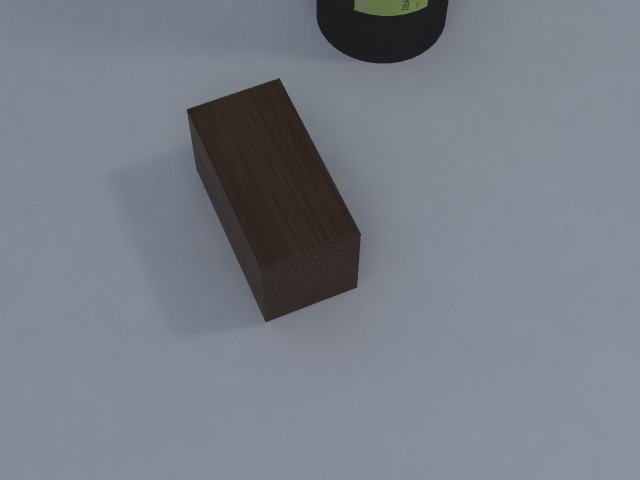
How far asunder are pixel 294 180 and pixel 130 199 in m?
0.106

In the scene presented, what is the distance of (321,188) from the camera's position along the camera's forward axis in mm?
530

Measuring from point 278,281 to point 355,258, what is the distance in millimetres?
40

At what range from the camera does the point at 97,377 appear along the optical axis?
54.0 cm

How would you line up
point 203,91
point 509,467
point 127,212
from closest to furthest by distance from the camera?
point 509,467
point 127,212
point 203,91

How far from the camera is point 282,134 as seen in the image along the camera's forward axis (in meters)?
0.546

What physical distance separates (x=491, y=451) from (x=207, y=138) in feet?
0.657

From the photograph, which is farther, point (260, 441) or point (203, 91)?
point (203, 91)

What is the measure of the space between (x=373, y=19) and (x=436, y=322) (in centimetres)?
17.0

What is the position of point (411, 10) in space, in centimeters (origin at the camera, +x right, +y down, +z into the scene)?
(4.9, -12.3, 60.4)

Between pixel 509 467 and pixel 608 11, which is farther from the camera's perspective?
pixel 608 11

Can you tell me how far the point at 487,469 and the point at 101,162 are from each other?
0.258 meters

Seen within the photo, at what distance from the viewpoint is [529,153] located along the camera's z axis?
60.8 cm

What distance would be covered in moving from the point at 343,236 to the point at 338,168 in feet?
0.305

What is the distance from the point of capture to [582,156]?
60.7 cm

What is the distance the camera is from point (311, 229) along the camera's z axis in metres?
0.518

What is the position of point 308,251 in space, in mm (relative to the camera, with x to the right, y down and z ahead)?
(-5, 5, 513)

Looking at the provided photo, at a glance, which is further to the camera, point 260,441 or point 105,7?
point 105,7

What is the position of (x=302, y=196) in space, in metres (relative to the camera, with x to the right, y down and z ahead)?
(-0.008, -0.020, 0.528)

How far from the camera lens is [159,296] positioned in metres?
0.563

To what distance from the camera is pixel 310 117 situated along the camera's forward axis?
619 millimetres

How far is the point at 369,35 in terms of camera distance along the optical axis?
2.032ft

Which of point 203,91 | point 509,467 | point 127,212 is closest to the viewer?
point 509,467
